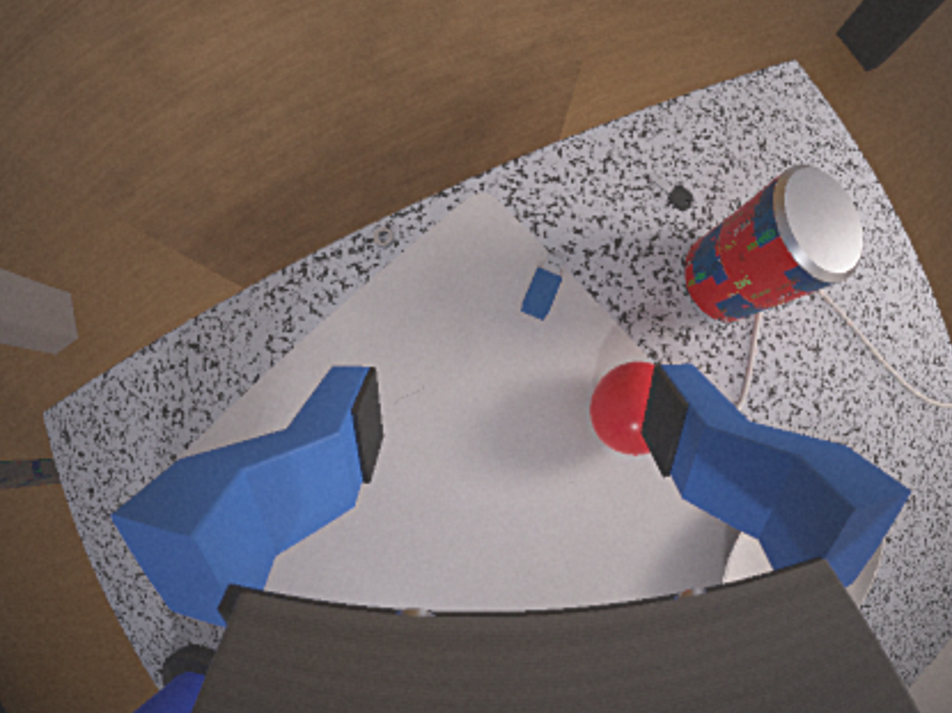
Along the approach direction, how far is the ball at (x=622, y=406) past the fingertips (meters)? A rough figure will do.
Approximately 0.11 m.

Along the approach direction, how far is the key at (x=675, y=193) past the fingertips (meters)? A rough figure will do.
Approximately 0.23 m.

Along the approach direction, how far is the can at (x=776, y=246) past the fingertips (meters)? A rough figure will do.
Approximately 0.10 m.

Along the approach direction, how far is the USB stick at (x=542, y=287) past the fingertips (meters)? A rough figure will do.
Approximately 0.19 m.

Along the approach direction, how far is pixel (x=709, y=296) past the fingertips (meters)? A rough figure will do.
Approximately 0.16 m.

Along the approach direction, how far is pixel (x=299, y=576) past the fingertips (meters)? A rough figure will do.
Approximately 0.09 m.

